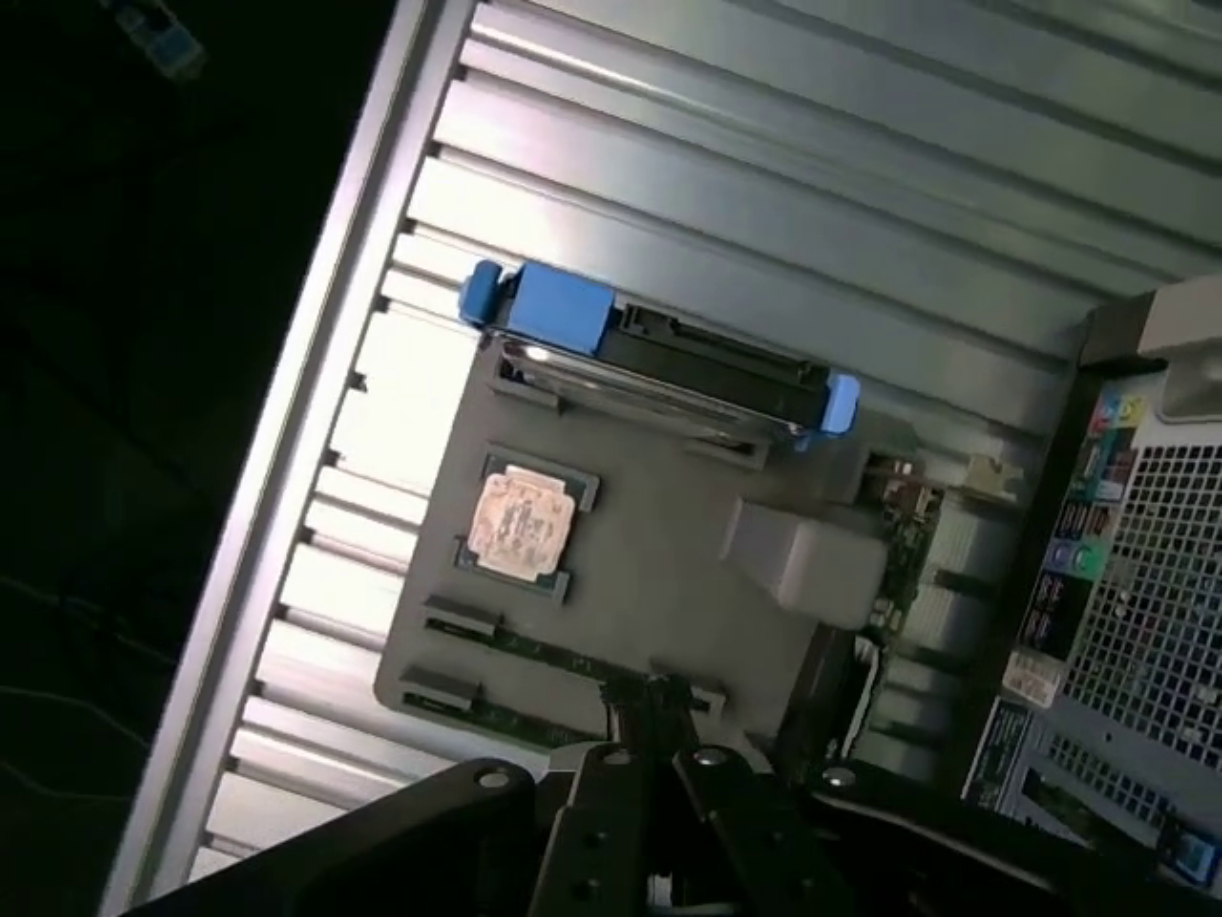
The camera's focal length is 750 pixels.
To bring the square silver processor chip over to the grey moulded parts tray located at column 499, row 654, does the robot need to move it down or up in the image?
down
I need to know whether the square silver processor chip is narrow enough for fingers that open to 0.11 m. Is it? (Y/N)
Y
